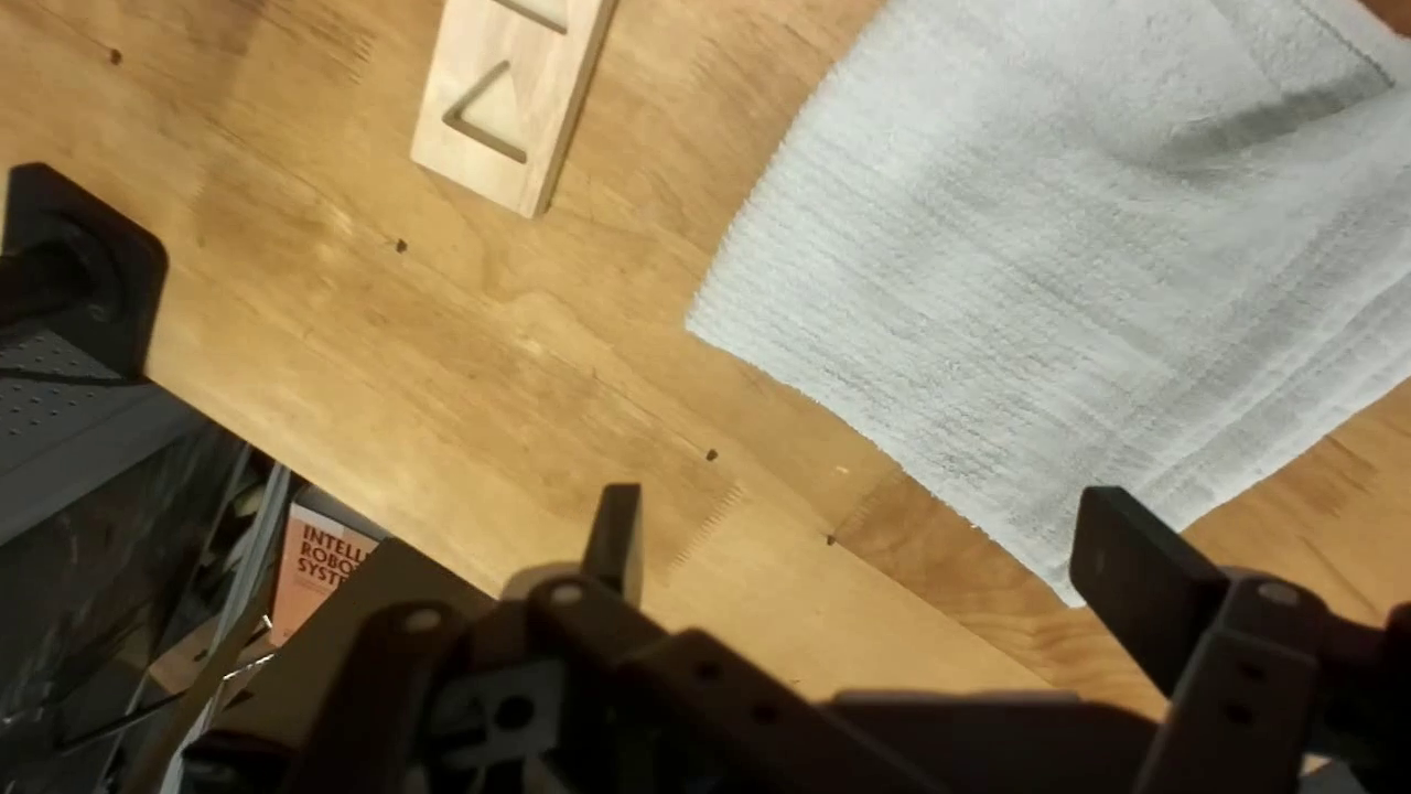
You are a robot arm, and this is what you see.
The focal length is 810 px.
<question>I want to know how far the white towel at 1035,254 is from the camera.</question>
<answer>28.9 centimeters</answer>
